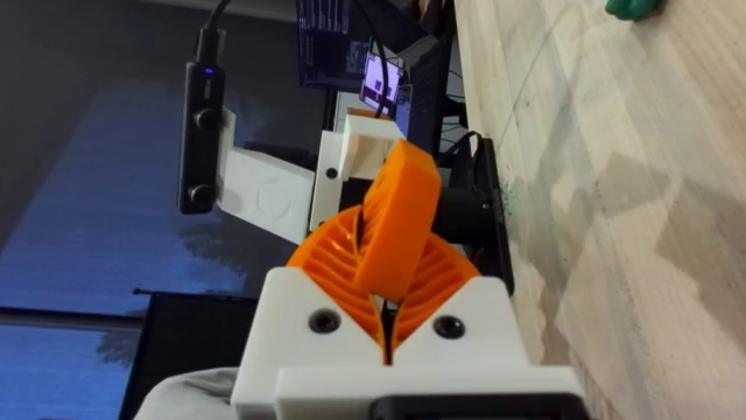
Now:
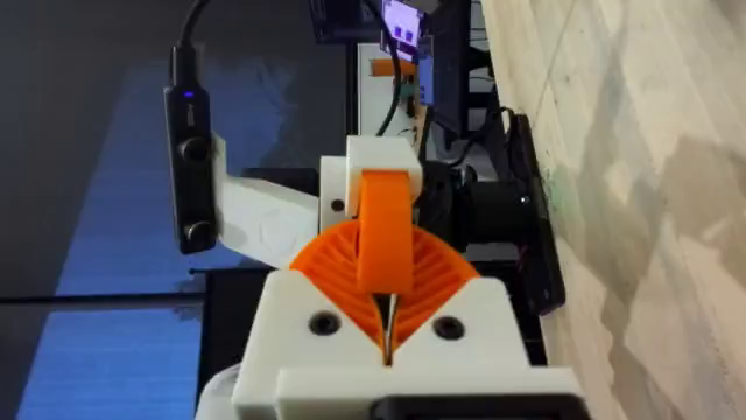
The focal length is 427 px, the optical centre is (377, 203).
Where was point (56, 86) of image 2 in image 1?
[26, 89]
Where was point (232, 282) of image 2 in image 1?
[175, 308]
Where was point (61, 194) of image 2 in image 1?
[7, 197]
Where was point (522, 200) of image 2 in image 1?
[483, 206]
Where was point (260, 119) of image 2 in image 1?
hidden
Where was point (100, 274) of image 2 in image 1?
[33, 286]
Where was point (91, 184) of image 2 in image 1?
[43, 191]
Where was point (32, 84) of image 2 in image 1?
[0, 83]
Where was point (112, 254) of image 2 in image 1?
[51, 266]
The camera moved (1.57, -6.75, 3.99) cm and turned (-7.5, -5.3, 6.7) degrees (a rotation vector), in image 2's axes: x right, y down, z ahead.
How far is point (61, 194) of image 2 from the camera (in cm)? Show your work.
Match in image 1: (7, 197)
Lens distortion: small
Corrected for the turn = (7, 197) rotated by (7.5, 5.3, -6.7) degrees = (68, 182)
Parallax in y = 182 − 194 = -12 px
Pixels from centre = 182 − 203 = -21 px
Depth = (focal length × move down − pixels from centre × move ahead) / parallax = (427 × (-6.75) − (-21) × 3.99) / (-12) = (-2882.25 − (-83.79)) / (-12) = -2798.46 / (-12) = 233.2 cm
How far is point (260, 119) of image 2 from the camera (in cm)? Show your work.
Match in image 1: hidden, so can't triangulate
Depth by eye ≈ 247.4 cm
